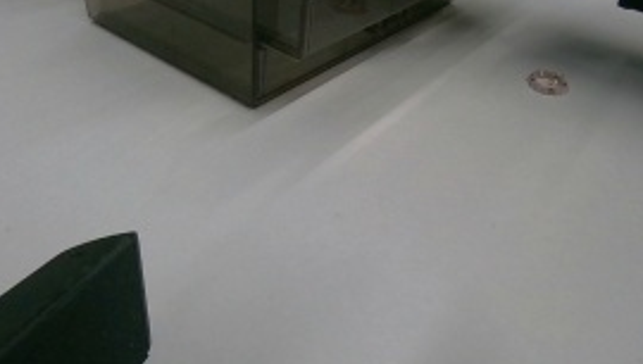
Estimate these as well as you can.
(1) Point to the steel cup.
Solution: not visible
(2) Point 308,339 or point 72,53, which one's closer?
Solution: point 308,339
